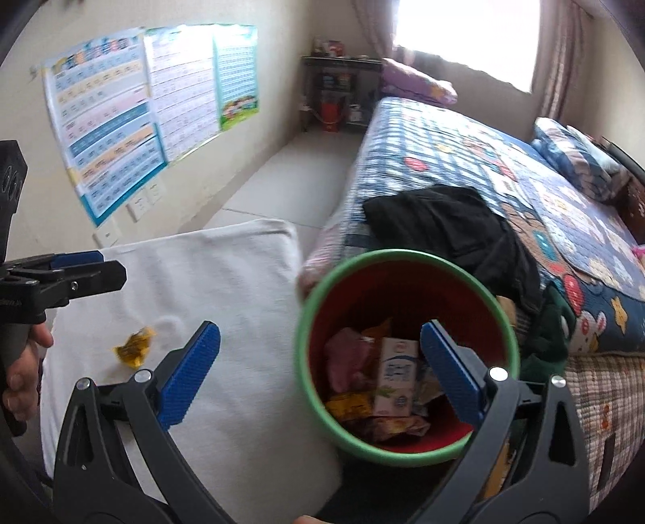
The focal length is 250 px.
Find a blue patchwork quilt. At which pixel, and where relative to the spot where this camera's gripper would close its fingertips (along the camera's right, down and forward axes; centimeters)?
(483, 161), offset (64.6, -40.1, 65.2)

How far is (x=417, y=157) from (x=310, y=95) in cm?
178.9

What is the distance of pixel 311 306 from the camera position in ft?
0.84

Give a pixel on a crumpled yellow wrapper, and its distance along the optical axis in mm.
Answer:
(134,346), 265 mm

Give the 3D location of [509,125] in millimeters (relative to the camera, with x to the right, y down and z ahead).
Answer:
(1871, -1263, 1684)

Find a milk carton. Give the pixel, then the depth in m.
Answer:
[397, 372], 0.291 m

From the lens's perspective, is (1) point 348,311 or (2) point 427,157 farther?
(2) point 427,157

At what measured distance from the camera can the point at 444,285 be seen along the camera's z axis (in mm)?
297

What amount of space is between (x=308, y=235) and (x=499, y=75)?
2.39 metres

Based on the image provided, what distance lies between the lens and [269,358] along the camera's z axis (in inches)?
11.94

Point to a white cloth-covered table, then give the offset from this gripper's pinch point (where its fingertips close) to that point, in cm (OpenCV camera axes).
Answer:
[226,282], offset (-15.6, 1.2, 25.6)

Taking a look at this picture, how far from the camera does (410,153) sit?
26.92 inches

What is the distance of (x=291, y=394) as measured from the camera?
0.27m

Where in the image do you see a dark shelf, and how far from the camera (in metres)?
[338, 93], 1.948 metres

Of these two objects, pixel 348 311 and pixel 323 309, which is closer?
pixel 323 309

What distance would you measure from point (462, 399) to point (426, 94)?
2.04 metres

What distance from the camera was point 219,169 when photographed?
3.864 feet

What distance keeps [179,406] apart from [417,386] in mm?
334

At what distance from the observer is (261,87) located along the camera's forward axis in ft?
4.18

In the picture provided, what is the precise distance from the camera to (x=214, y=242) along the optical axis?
442 mm

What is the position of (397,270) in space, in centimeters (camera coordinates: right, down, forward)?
(9.8, 2.3, 30.7)

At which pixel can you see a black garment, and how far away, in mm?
(451,225), 366 mm

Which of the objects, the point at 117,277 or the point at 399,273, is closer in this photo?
the point at 117,277
